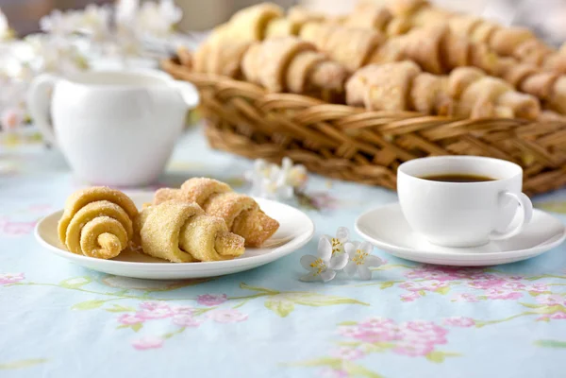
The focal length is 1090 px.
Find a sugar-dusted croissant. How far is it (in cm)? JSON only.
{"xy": [224, 208], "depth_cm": 68.8}
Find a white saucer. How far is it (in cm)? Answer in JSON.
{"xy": [167, 270], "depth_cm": 63.9}
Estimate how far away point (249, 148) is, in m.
0.919
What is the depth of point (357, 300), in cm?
64.7
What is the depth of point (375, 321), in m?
0.623
